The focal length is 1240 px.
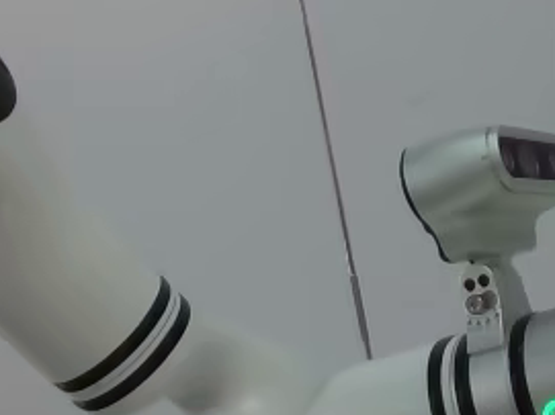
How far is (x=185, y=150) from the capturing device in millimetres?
834

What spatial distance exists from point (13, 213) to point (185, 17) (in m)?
0.39

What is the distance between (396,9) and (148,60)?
0.559 ft

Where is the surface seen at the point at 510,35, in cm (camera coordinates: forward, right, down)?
(84.9, 16.2, -12.0)

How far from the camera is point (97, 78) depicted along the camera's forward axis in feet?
2.73

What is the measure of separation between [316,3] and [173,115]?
12.3 cm

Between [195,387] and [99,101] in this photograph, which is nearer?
[195,387]

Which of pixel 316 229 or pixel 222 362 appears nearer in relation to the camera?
pixel 222 362

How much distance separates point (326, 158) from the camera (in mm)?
839

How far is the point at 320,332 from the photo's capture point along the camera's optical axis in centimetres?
83.7

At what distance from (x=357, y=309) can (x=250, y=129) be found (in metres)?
0.14

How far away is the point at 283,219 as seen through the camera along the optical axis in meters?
0.84

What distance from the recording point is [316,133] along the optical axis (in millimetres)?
839

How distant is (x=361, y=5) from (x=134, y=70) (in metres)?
0.16

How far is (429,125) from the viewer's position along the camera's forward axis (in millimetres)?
844

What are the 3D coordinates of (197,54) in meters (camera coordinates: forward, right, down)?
(0.835, -0.053, -0.103)

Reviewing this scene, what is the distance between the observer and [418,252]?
843 millimetres

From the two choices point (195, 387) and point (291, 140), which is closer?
point (195, 387)

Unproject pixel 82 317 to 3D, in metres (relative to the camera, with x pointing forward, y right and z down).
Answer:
(0.479, -0.072, 0.041)

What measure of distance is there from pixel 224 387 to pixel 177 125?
34.8 centimetres

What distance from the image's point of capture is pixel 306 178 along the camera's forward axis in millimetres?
838
